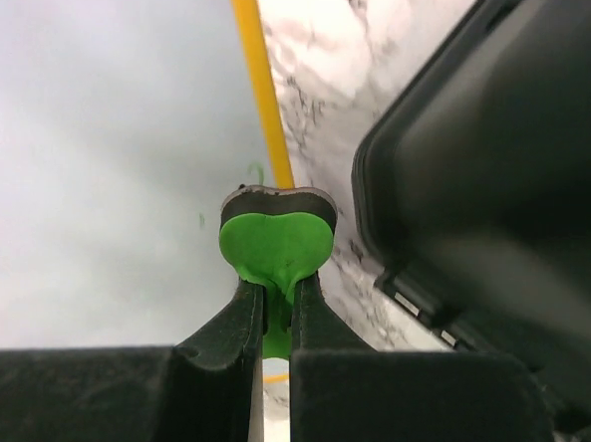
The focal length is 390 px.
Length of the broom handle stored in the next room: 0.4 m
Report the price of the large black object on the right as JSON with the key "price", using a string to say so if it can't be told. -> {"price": "can't tell from the photo"}
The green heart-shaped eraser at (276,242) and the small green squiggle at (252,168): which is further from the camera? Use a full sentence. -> Comparing how far the green heart-shaped eraser at (276,242) and the small green squiggle at (252,168) are from the camera, the farther is the small green squiggle.
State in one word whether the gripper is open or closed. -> Closed
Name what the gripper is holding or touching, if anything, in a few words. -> A green and dark grey object
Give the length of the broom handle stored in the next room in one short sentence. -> The broom handle is 0.4 m long.
